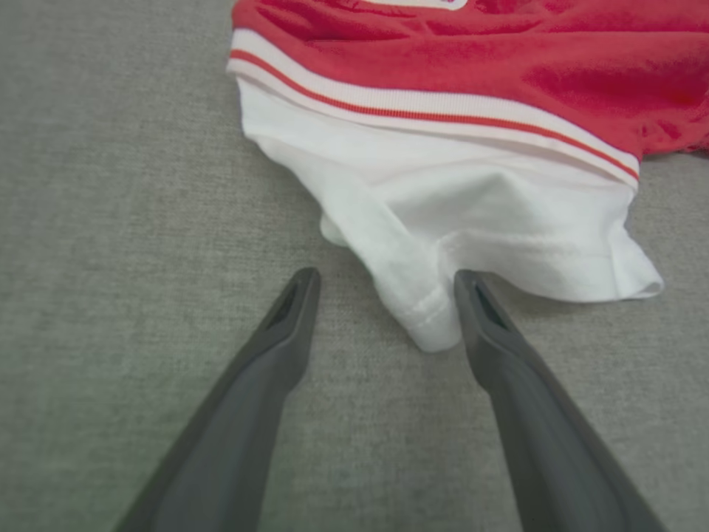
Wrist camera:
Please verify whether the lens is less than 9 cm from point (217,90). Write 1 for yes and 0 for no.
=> 0
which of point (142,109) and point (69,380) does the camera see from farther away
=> point (142,109)
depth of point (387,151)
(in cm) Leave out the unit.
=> 12.3
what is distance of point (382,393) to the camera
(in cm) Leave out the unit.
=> 9.9
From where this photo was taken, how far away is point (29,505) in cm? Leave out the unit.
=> 8.2
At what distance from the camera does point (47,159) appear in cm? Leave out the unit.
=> 11.7
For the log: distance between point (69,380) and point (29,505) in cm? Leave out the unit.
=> 2.6
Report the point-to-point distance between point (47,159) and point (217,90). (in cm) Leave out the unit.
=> 5.8
